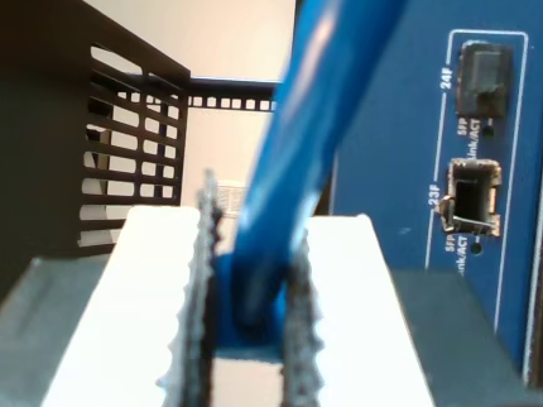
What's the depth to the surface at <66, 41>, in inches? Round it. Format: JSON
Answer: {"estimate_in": 15}
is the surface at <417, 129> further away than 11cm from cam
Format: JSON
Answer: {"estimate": true}
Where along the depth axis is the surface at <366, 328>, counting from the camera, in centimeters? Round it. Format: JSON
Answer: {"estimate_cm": 8}
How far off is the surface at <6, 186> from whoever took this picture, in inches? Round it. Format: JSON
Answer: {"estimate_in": 13}
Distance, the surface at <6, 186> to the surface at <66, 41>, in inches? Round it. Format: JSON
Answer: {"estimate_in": 3}
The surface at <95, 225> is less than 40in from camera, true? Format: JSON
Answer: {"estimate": true}
